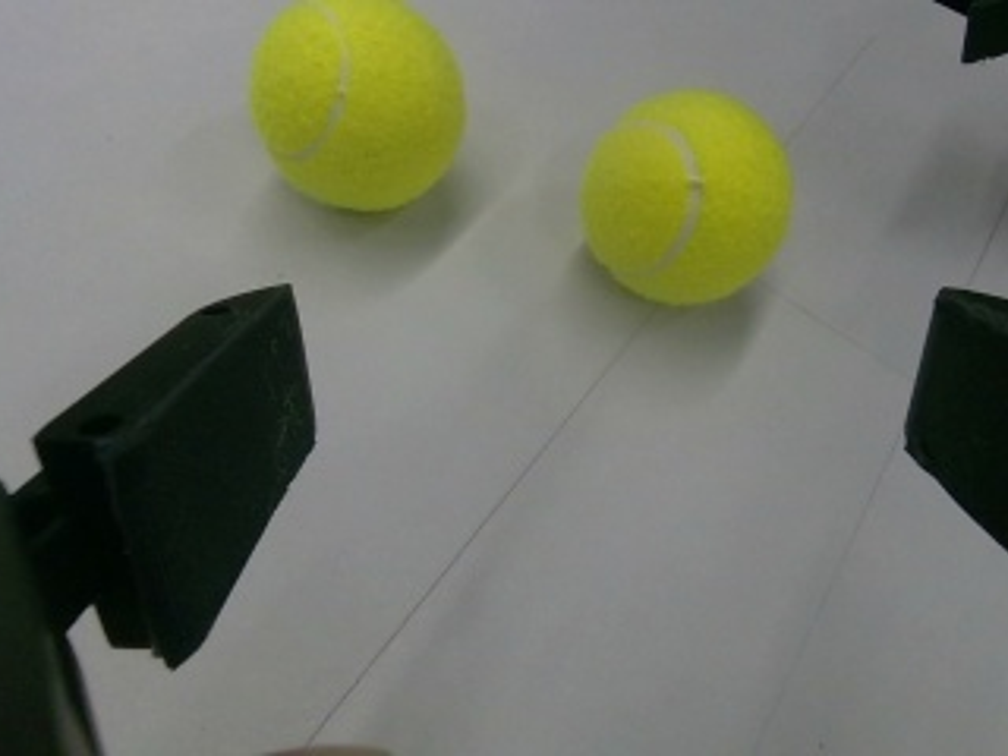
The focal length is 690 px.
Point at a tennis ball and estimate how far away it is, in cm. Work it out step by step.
Location: (691, 184)
Edge pixels: (611, 274), (763, 123)
Apparent span = sqrt((763 - 611)^2 + (274 - 123)^2) = 214 px
Physical span ≈ 6.3 cm
Depth = focal length * physical span / apparent span = 690 * 6.3 / 214 = 20.3 cm
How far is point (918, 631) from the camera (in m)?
0.198
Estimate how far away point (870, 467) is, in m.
0.223
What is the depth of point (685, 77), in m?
0.309
